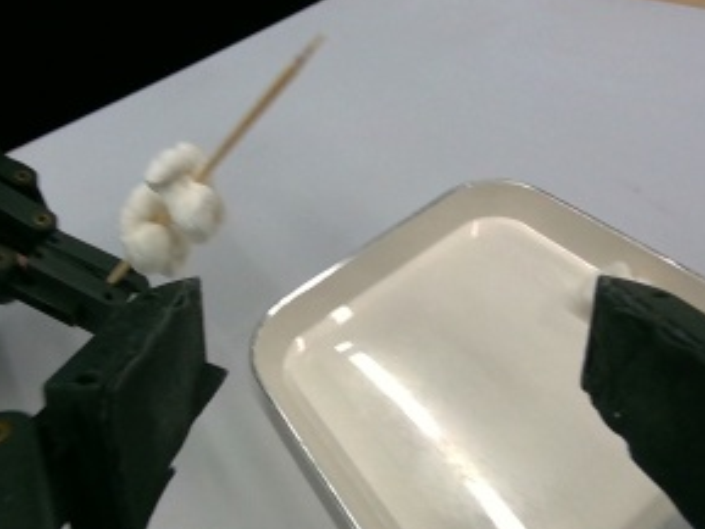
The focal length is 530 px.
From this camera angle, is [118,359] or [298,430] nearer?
[118,359]

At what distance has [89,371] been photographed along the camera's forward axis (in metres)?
0.066

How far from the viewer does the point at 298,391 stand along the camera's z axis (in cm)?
21.5

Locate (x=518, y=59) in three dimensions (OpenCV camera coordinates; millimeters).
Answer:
(112, -139, 361)

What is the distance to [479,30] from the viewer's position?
404mm

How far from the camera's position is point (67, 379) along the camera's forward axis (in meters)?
0.064

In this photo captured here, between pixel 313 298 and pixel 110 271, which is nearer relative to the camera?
pixel 110 271

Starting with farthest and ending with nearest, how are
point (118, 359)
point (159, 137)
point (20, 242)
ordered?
1. point (159, 137)
2. point (20, 242)
3. point (118, 359)

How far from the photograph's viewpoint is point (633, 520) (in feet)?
0.512

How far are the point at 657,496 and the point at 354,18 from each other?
440 millimetres

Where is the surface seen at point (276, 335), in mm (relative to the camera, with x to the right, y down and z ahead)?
(-32, 30, 225)

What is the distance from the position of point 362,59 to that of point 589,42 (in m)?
0.162

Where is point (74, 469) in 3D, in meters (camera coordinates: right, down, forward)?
(-0.034, 0.025, 0.064)

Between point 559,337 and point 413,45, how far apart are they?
288 mm

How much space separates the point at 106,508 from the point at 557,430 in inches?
6.10

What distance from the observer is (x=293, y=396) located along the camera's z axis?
0.214 m

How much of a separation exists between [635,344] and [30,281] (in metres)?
0.175

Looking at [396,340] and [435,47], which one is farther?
[435,47]

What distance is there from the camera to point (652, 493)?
16.0 cm

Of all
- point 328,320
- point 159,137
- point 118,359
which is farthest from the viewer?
point 159,137

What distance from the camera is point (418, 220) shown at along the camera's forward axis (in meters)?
0.247

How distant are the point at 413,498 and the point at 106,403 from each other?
138mm

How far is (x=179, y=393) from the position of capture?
8.4 cm
